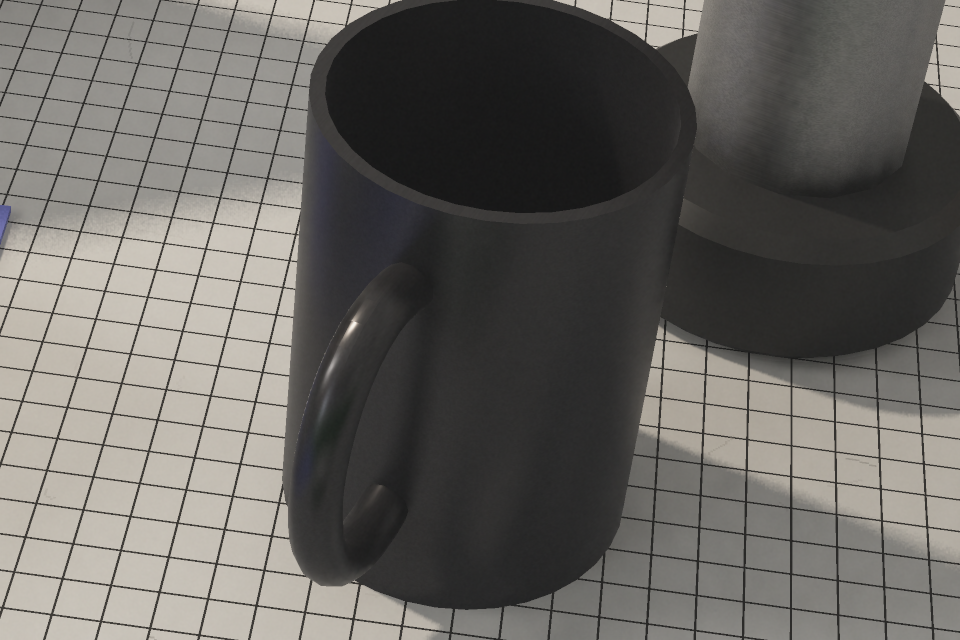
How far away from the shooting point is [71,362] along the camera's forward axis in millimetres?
555

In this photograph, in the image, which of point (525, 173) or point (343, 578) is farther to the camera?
point (525, 173)

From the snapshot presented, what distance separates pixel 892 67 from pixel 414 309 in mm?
150

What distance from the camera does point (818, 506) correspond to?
544 mm

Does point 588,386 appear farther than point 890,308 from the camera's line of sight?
No

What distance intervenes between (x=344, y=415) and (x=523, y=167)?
3.96 inches

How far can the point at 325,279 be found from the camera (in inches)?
18.76

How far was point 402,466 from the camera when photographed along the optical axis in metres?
0.489

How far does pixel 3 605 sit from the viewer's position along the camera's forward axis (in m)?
0.500

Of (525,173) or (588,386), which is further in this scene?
(525,173)

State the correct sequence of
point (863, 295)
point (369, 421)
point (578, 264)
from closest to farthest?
1. point (578, 264)
2. point (369, 421)
3. point (863, 295)

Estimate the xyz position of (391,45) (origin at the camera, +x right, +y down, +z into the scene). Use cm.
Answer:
(-1.7, -5.4, 49.6)

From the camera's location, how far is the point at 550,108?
1.683ft

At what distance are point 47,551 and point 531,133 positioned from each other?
0.129 m

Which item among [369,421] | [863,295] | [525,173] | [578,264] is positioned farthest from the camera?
[863,295]

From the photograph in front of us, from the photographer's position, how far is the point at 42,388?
548 millimetres

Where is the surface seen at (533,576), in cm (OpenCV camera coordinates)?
(1.1, 5.1, 51.0)

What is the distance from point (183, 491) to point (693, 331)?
12.4 cm

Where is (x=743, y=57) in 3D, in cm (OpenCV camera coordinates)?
(5.7, -5.7, 55.3)

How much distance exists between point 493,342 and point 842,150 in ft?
0.425

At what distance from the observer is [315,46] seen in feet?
2.144

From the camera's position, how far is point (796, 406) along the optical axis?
1.863 feet

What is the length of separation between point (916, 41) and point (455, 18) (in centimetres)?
11.0
